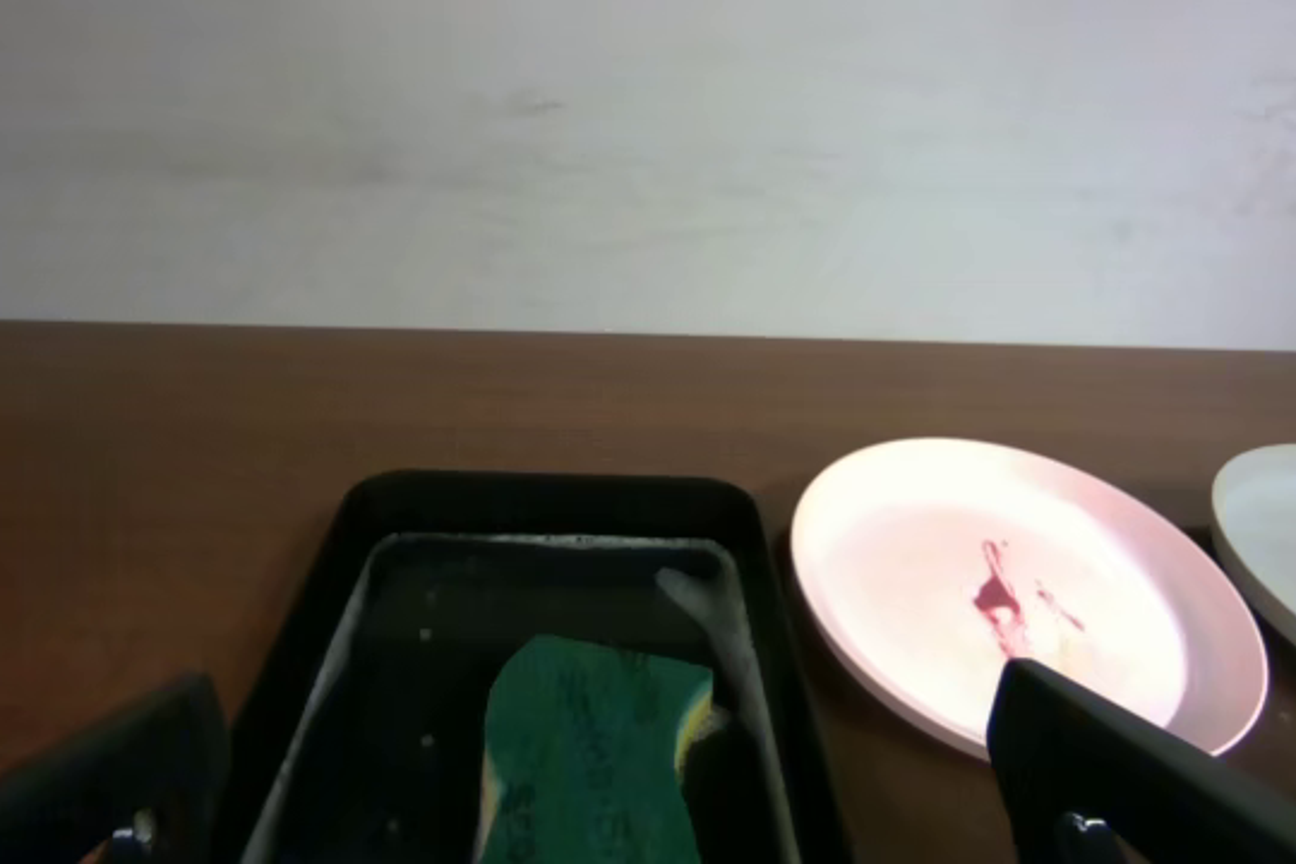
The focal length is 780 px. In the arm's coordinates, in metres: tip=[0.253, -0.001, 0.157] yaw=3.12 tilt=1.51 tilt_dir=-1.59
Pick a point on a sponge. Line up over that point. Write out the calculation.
Sponge: at (601, 745)
Where the gripper would land: below the picture
Gap right in the picture ≈ 0.002 m
Gap up in the picture ≈ 0.108 m
Picture right, in the arm's axes = (cos(yaw), sin(yaw)) = (cos(3.12), sin(3.12)) = (-1.000, 0.022)
Picture up, in the arm's axes = (-sin(yaw), cos(yaw)) = (-0.022, -1.000)
Move = gap right × picture right + gap up × picture up = 0.002 × (-1.000, 0.022) + 0.108 × (-0.022, -1.000) = (-0.004, -0.108) m
New position = tip + move = (0.253, -0.001) + (-0.004, -0.108) = (0.249, -0.109) m
Length of the move = √((-0.004)² + (-0.108)²) = 0.108 m
Lined up already (within 0.02 m)? 0.108 ≥ 0.02, so no
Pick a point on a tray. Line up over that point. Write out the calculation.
Tray: at (541, 502)
Where the gripper would land: below the picture
Gap right in the picture ≈ -0.030 m
Gap up in the picture ≈ 0.246 m
Picture right, in the arm's axes = (cos(yaw), sin(yaw)) = (cos(3.12), sin(3.12)) = (-1.000, 0.022)
Picture up, in the arm's axes = (-sin(yaw), cos(yaw)) = (-0.022, -1.000)
Move = gap right × picture right + gap up × picture up = -0.030 × (-1.000, 0.022) + 0.246 × (-0.022, -1.000) = (0.025, -0.247) m
New position = tip + move = (0.253, -0.001) + (0.025, -0.247) = (0.278, -0.248) m
Length of the move = √(0.025² + (-0.247)²) = 0.248 m
Lined up already (within 0.02 m)? 0.248 ≥ 0.02, so no
